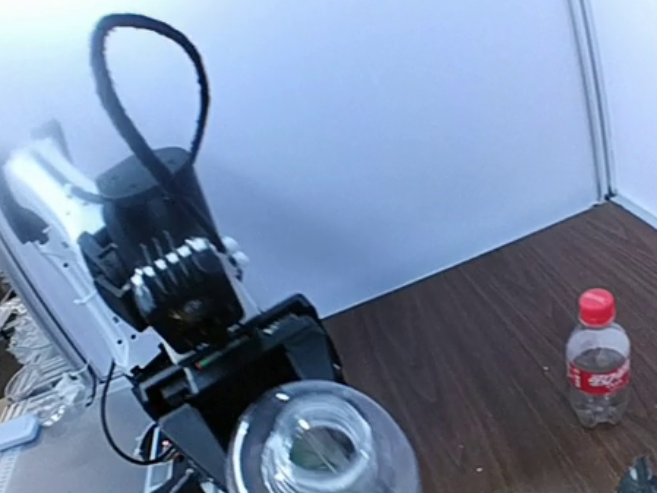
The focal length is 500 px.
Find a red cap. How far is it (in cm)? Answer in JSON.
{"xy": [596, 303], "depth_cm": 39.8}
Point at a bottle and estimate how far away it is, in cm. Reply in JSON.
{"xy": [599, 345], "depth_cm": 41.1}
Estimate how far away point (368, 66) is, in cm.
67.8
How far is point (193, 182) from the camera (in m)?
0.256
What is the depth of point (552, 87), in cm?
77.3
